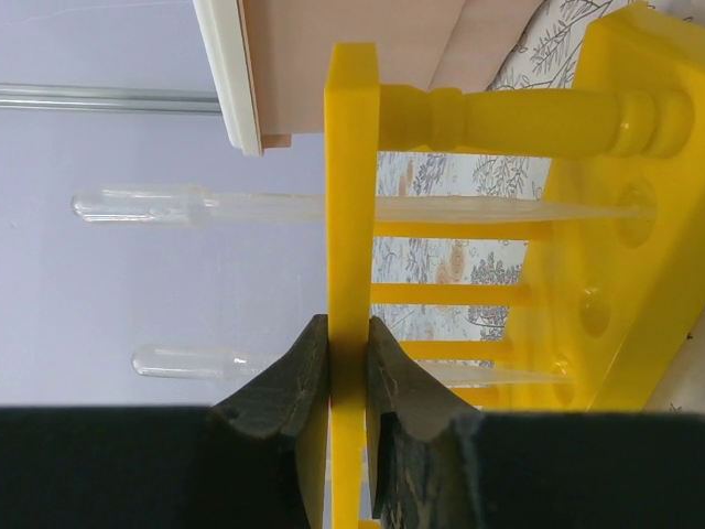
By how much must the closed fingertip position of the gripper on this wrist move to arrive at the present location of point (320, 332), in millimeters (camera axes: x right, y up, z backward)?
(-7, 2, 24)

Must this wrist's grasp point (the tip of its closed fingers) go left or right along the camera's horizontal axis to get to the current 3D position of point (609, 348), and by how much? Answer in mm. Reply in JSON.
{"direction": "right", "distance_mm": 73}

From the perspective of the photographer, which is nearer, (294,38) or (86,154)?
(294,38)

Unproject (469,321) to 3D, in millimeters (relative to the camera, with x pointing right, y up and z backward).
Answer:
(78, -38, -319)

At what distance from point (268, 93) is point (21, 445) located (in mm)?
236

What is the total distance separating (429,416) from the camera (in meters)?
0.073

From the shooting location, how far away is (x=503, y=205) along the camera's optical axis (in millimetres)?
133

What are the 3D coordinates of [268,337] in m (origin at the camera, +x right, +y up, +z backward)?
(-0.137, -0.119, -0.772)

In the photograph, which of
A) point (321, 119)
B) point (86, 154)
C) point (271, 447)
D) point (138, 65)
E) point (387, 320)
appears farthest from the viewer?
point (86, 154)

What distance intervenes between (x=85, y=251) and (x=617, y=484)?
2.827ft

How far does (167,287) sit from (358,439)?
0.695m

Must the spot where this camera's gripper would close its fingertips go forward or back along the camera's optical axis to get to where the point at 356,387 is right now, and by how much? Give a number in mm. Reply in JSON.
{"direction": "back", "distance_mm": 22}

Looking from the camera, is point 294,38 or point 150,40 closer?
point 294,38

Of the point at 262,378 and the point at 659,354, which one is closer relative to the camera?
the point at 262,378

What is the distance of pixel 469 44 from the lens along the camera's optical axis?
0.775ft

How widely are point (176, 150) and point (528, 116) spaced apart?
0.802 metres

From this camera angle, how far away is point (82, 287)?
2.477ft

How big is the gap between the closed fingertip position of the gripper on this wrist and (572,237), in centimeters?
7.7

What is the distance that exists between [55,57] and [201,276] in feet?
1.266

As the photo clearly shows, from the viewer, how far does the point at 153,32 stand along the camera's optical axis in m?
0.652

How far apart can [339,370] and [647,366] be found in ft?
0.283

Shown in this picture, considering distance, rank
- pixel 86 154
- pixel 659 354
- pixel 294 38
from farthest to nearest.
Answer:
1. pixel 86 154
2. pixel 294 38
3. pixel 659 354

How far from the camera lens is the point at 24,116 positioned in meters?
0.792

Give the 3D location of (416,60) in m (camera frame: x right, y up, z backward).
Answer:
(0.032, 0.103, -0.241)

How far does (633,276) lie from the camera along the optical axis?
12.1 cm

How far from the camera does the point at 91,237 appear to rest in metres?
0.770

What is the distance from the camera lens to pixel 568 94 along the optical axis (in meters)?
0.101
